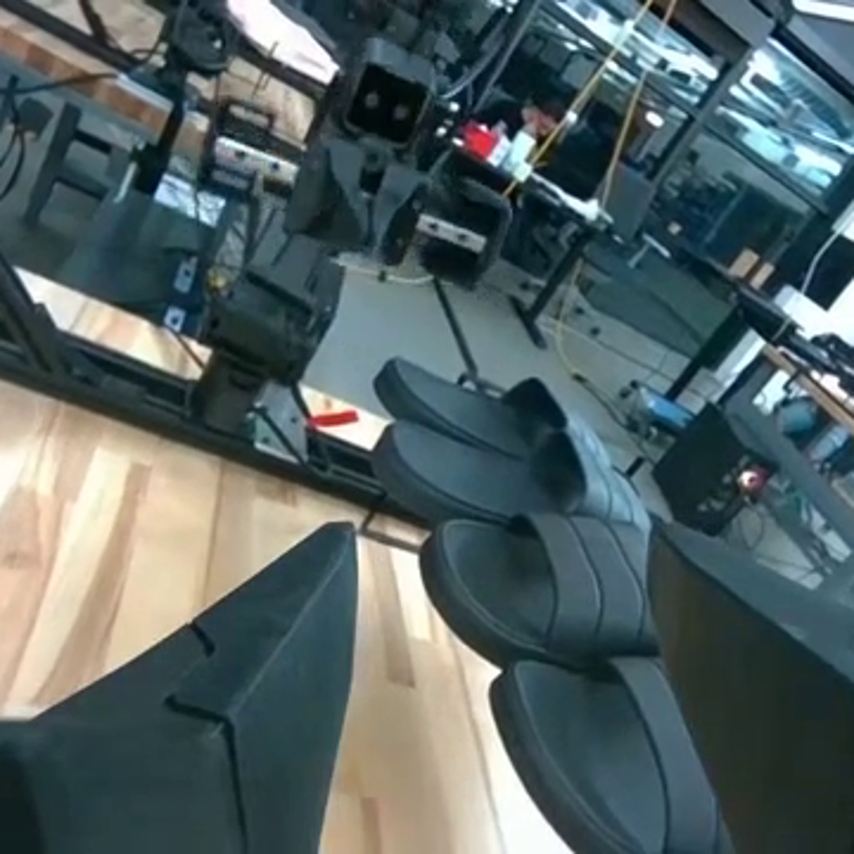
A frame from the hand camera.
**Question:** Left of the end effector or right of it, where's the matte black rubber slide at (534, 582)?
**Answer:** right

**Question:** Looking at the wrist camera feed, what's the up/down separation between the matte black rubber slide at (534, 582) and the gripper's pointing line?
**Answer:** down 17.1 centimeters

